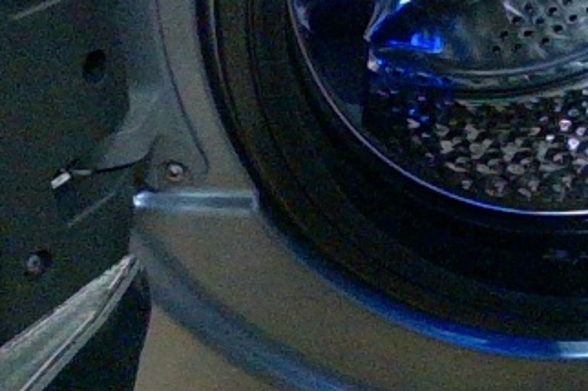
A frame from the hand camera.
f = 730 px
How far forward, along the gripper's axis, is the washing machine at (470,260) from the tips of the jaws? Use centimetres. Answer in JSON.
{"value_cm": 24.9}
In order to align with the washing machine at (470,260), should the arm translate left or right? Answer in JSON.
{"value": "right"}
